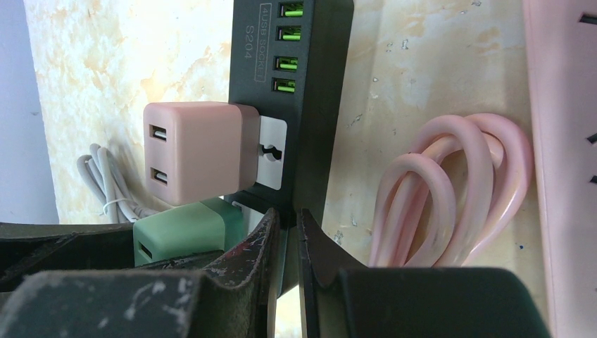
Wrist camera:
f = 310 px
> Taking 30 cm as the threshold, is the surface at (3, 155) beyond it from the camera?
Yes.
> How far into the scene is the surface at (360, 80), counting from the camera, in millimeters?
About 145 mm.
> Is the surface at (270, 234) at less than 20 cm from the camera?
Yes.
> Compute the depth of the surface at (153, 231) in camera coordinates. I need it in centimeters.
About 12.9 cm.
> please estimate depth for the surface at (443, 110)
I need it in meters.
About 0.126 m.
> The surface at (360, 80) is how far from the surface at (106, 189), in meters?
About 0.249 m.
